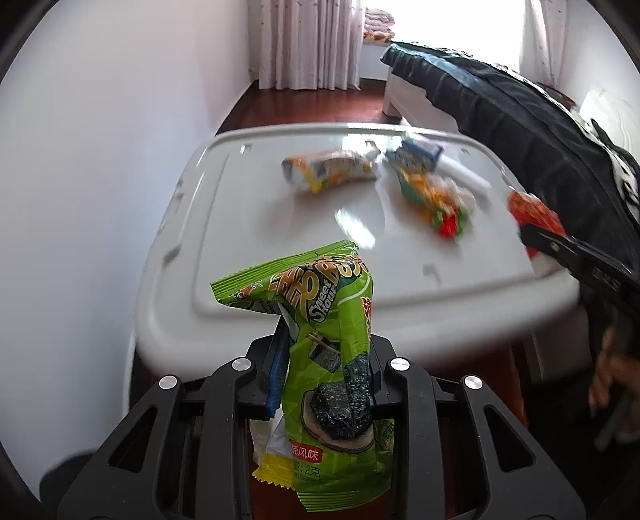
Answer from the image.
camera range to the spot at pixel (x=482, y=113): 48.6 centimetres
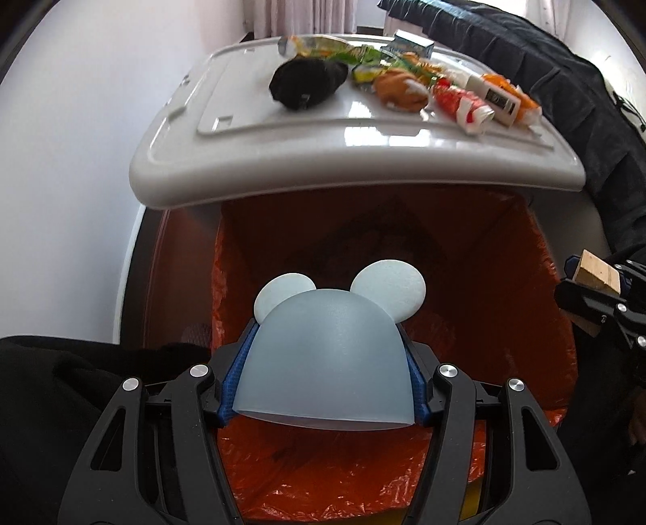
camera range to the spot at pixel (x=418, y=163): 18.3 centimetres
